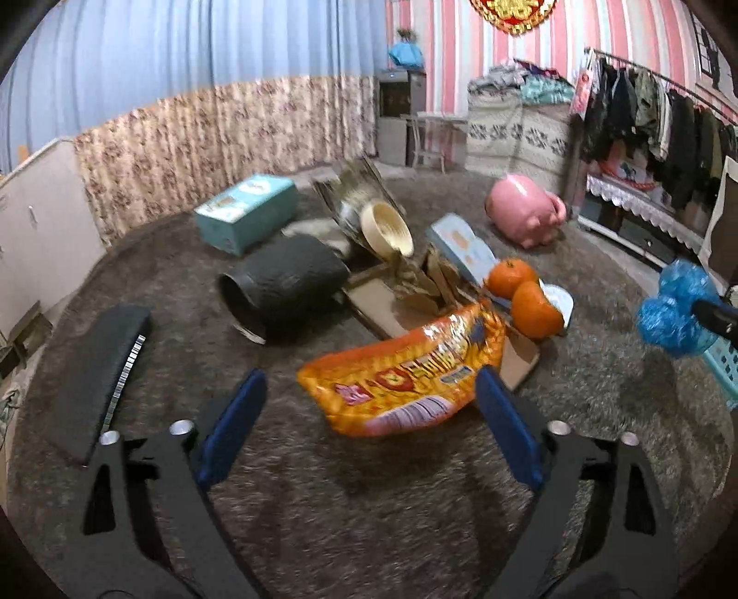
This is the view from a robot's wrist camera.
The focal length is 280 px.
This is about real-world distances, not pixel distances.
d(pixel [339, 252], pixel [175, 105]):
221.5 centimetres
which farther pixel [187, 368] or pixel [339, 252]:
pixel [339, 252]
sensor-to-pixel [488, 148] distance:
177.3 centimetres
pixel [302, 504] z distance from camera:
10.9 centimetres
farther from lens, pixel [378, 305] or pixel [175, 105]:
pixel [175, 105]
